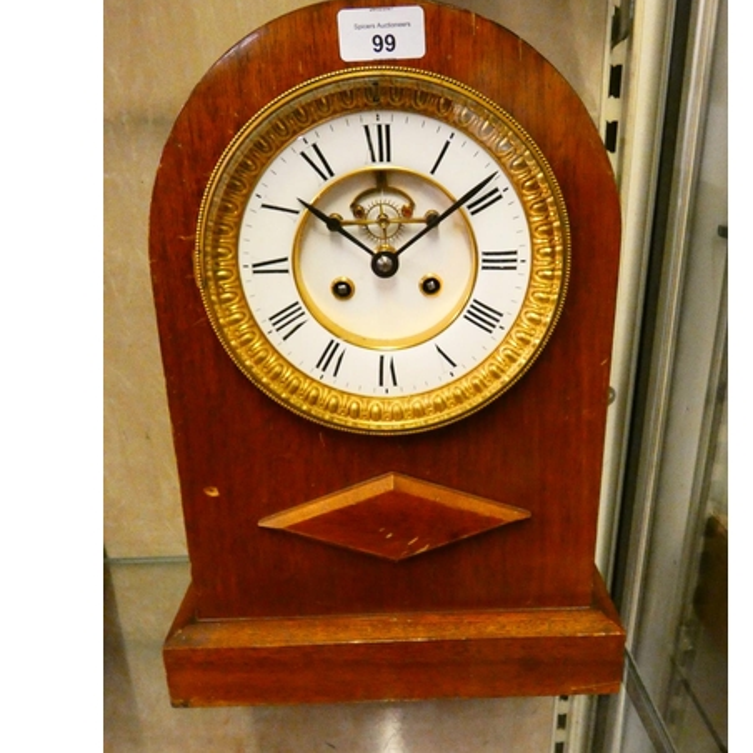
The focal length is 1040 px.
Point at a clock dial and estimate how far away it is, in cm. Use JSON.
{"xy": [383, 252], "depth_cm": 47.5}
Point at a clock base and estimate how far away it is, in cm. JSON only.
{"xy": [393, 657], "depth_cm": 50.1}
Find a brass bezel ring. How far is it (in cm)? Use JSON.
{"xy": [359, 100], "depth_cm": 45.4}
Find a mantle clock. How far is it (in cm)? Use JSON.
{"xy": [385, 362], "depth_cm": 48.4}
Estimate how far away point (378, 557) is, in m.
0.501
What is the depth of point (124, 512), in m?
0.649
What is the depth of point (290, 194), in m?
0.467
